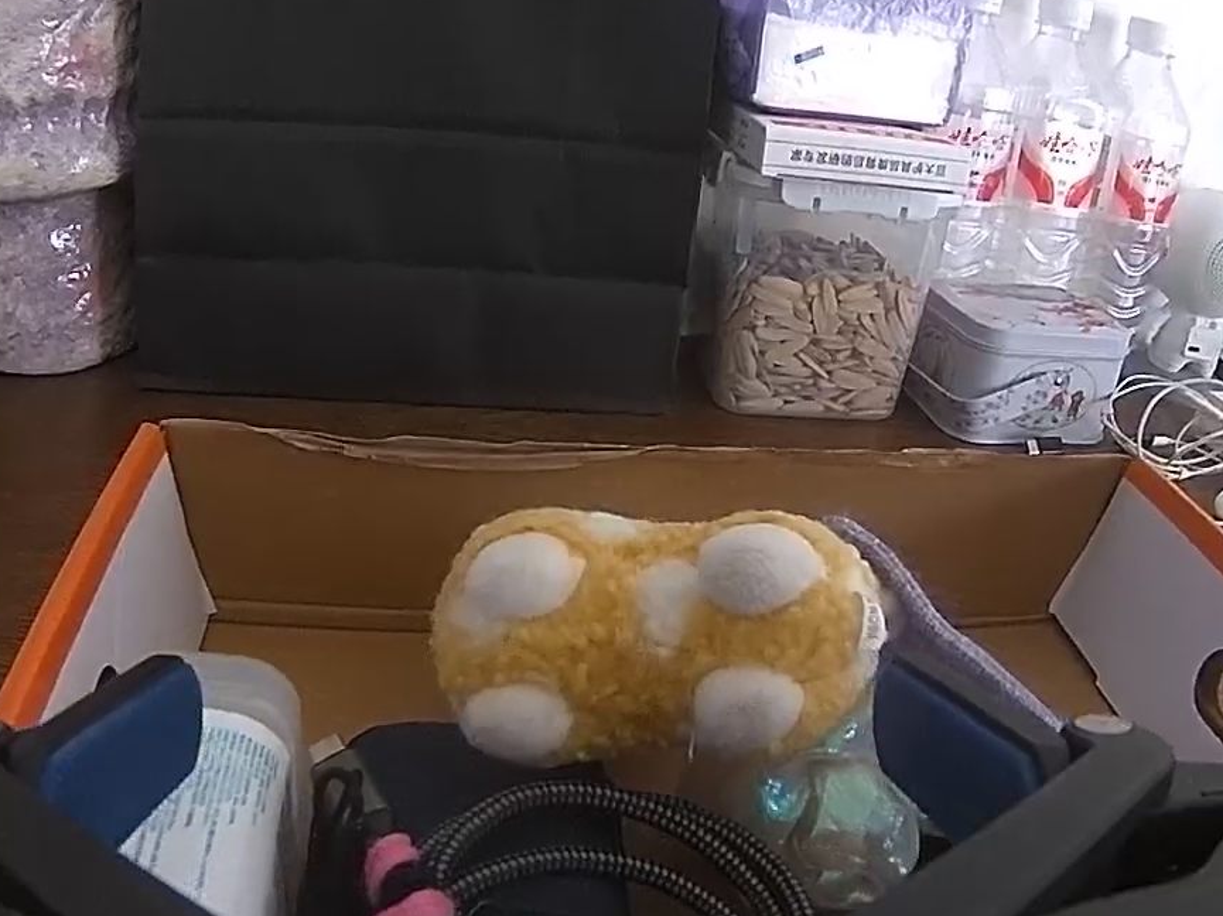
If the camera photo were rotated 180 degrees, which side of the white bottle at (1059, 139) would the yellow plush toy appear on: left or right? right
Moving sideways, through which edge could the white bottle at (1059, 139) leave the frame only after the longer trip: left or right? left
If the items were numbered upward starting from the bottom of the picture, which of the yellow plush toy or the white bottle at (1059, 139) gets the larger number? the white bottle
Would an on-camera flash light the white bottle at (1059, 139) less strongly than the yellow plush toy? yes
